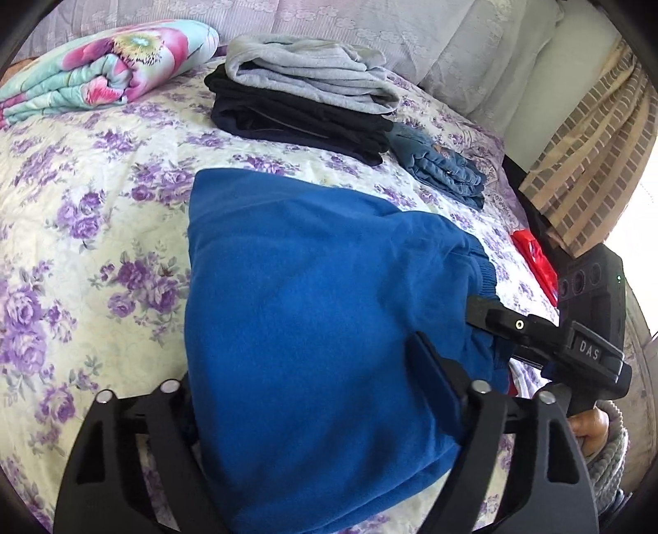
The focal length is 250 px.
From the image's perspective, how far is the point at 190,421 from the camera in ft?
0.220

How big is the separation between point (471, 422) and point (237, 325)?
0.282ft

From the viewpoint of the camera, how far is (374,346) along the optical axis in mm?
102

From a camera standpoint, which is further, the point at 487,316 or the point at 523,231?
the point at 523,231

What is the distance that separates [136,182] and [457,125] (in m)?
0.818

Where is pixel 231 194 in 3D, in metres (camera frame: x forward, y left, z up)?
(0.131, 0.053, 0.043)

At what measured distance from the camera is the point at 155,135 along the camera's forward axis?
0.191 m

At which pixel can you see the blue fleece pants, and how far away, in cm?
(312, 296), 10.1 cm

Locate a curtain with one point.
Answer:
[596, 148]

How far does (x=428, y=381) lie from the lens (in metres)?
0.089

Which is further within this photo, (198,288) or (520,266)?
(520,266)

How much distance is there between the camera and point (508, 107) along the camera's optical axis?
2.086ft

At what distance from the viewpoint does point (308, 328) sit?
0.308ft

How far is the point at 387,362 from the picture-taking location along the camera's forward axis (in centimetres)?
10.0

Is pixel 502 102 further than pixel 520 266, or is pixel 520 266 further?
pixel 502 102

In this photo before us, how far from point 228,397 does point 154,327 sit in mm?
62

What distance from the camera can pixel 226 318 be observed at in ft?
0.275

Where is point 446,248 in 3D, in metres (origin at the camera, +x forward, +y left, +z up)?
(0.156, -0.082, 0.015)

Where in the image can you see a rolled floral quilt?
(103, 69)

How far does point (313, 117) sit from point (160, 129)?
18.7 cm

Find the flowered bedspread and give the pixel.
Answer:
(95,229)
